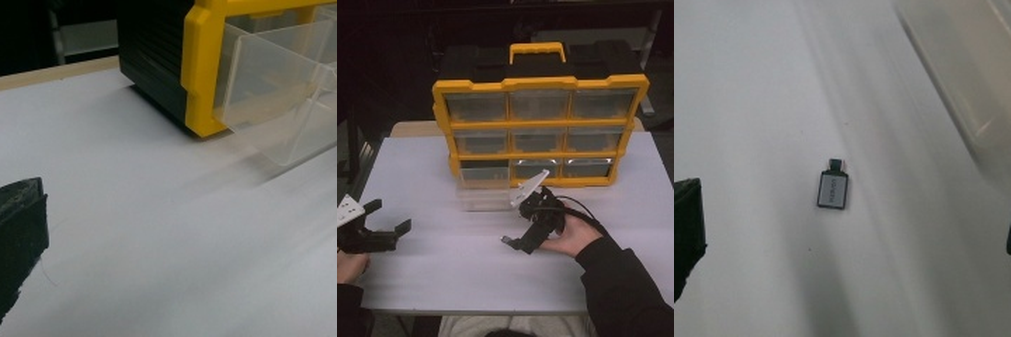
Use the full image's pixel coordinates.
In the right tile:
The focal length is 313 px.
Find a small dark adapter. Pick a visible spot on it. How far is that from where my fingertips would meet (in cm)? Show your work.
Where the fingertips would meet: pixel (848, 183), depth ≈ 11.2 cm
Small dark adapter: pixel (832, 188), depth ≈ 16.2 cm
Ahead = object depth − fingertip depth = 16.2 − 11.2 = 5.0 cm
Right of the fingertips ≈ -0.4 cm
Down from the fingertips ≈ 0.6 cm
Straight-line distance = √(ahead² + right² + down²) = √(5.0² + (-0.4)² + 0.6²) = 5.1 cm
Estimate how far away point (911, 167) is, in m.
0.171
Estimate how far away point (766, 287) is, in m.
0.152
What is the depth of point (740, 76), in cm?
19.3
